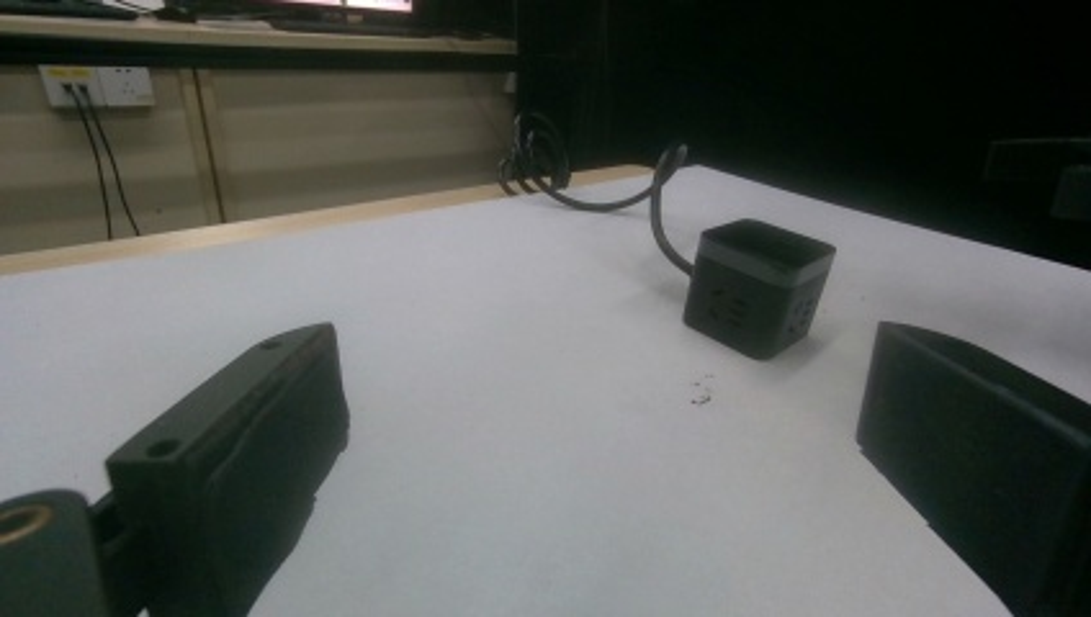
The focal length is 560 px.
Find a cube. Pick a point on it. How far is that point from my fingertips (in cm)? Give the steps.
Where the fingertips would meet: pixel (593, 345), depth ≈ 11.4 cm
Cube: pixel (757, 286), depth ≈ 29.3 cm
Ahead = object depth - fingertip depth = 29.3 - 11.4 = 17.9 cm
Right of the fingertips ≈ 10.2 cm
Down from the fingertips ≈ -1.9 cm
Total distance = √(ahead² + right² + down²) = √(17.9² + 10.2² + (-1.9)²) = 20.7 cm
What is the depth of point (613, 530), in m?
0.197
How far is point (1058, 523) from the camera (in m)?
0.061
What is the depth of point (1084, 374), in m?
0.321
